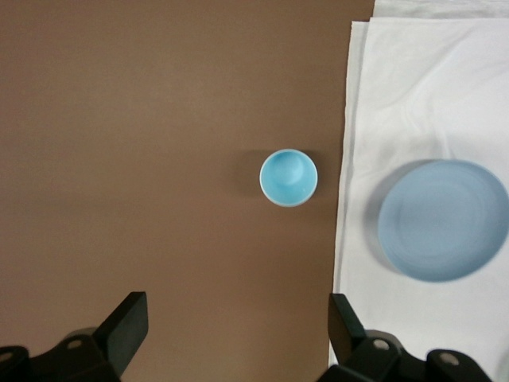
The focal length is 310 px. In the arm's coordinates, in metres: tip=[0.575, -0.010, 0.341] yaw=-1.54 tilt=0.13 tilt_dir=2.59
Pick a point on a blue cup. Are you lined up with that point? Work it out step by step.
Blue cup: pixel (289, 174)
Going straight down, the gripper lands at: (265, 191)
Offset right in the image: about 0.038 m
Offset up in the image: about 0.029 m
Image right, in the arm's axes = (cos(yaw), sin(yaw)) = (cos(-1.54), sin(-1.54)) = (0.031, -1.000)
Image up, in the arm's axes = (-sin(yaw), cos(yaw)) = (1.000, 0.031)
Move = offset right * image right + offset up * image up = 0.038 * (0.031, -1.000) + 0.029 * (1.000, 0.031) = (0.030, -0.037) m
Goal = tip + move = (0.575, -0.010) + (0.030, -0.037) = (0.605, -0.047) m
Distance to move = sqrt(0.030^2 + (-0.037)^2) = 0.048 m
Lined up (within 0.02 m)? 0.048 >= 0.02, so no
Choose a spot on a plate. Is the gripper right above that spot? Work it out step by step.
Plate: pixel (444, 216)
Going straight down, the gripper lands at: (265, 191)
Offset right in the image: about 0.282 m
Offset up in the image: about -0.043 m
Image right, in the arm's axes = (cos(yaw), sin(yaw)) = (cos(-1.54), sin(-1.54)) = (0.031, -1.000)
Image up, in the arm's axes = (-sin(yaw), cos(yaw)) = (1.000, 0.031)
Move = offset right * image right + offset up * image up = 0.282 * (0.031, -1.000) + (-0.043) * (1.000, 0.031) = (-0.034, -0.283) m
Goal = tip + move = (0.575, -0.010) + (-0.034, -0.283) = (0.541, -0.293) m
Distance to move = sqrt((-0.034)^2 + (-0.283)^2) = 0.285 m
Lined up (within 0.02 m)? 0.285 >= 0.02, so no
